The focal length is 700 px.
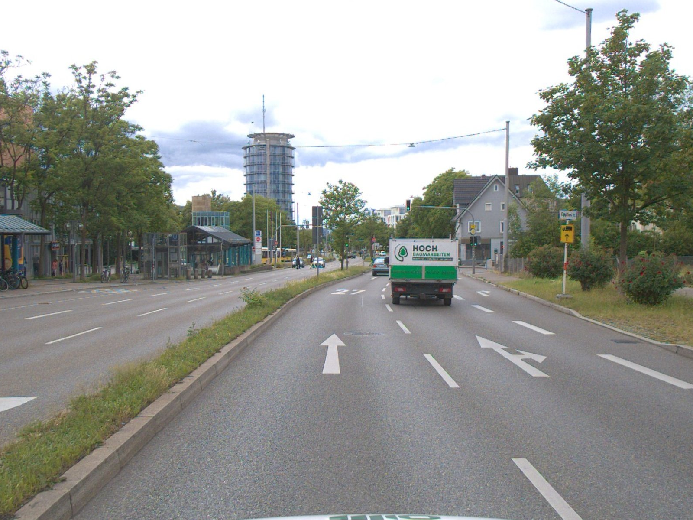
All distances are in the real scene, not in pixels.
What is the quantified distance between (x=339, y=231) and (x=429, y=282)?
3487 cm

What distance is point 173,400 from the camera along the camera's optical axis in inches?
262

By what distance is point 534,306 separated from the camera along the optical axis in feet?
73.8

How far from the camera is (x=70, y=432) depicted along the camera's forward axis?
5319mm

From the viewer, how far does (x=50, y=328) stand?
54.5 ft

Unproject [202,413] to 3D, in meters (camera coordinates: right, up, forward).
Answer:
(-1.43, -1.44, 6.92)

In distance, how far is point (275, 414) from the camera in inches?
274

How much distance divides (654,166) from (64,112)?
4263 cm

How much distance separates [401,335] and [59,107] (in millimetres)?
47500

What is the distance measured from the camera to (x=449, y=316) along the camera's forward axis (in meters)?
18.8

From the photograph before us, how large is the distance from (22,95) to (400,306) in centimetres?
3749

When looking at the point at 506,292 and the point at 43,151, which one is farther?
the point at 43,151

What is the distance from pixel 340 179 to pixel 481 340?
45515 mm

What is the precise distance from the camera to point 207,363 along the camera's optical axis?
359 inches

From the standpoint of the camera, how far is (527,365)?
33.6ft

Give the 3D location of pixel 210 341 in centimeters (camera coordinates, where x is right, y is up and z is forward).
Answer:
(-197, -113, 1015)

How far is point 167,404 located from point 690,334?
36.3 feet

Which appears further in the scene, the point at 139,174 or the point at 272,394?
the point at 139,174

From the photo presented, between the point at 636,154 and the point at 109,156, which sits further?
the point at 109,156

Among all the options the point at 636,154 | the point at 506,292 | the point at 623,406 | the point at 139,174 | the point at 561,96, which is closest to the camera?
the point at 623,406

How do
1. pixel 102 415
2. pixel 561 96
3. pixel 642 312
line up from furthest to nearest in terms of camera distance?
pixel 561 96 > pixel 642 312 > pixel 102 415

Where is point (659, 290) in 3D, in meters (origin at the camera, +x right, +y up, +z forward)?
(8.93, -0.83, 19.91)

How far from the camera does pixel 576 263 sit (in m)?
27.6
